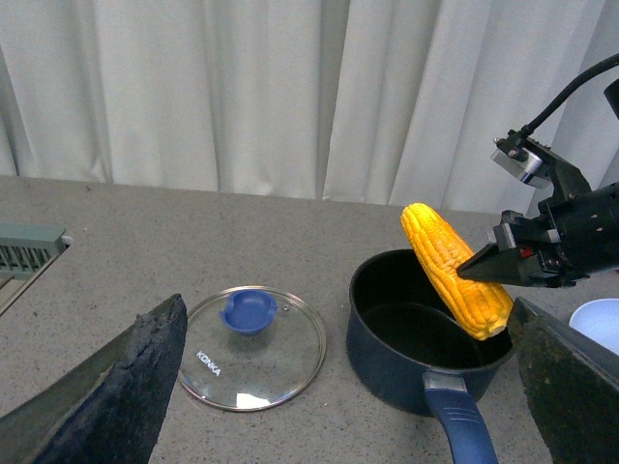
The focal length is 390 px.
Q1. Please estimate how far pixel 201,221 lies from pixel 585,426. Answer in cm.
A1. 61.5 cm.

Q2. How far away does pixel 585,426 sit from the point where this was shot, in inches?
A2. 2.9 in.

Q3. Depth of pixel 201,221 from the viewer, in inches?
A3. 25.2 in.

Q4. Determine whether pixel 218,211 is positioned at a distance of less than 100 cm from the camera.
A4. Yes.

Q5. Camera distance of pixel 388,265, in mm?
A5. 453 mm.

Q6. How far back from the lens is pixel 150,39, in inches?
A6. 23.2 in.

